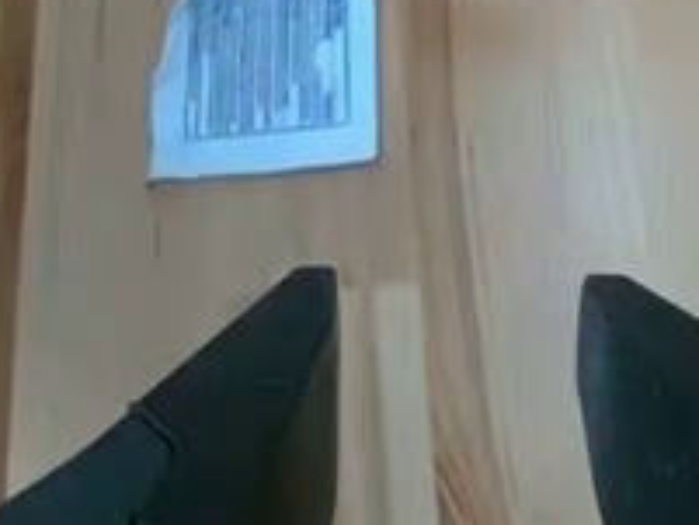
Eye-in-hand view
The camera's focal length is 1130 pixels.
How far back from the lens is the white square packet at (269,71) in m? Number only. 0.244
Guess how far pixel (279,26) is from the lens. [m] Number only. 0.247
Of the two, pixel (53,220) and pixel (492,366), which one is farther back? pixel (53,220)
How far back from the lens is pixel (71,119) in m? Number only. 0.255
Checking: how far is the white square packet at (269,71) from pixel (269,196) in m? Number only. 0.029
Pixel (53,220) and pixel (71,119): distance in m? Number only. 0.024
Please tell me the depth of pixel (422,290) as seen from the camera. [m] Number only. 0.221
